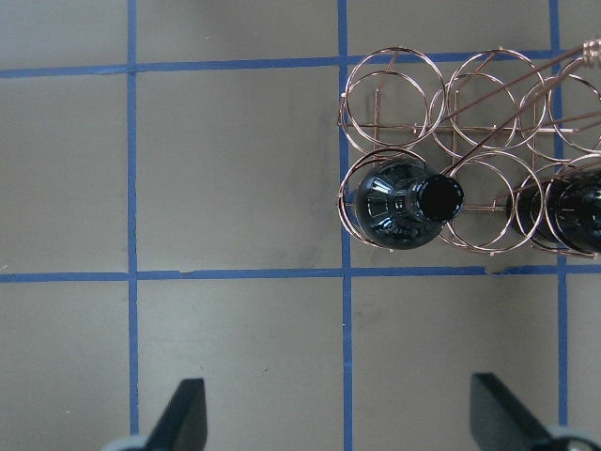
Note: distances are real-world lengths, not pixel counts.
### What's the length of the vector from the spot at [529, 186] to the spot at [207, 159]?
13.2 inches.

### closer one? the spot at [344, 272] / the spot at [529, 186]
The spot at [529, 186].

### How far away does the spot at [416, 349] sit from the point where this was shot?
19.2 inches.

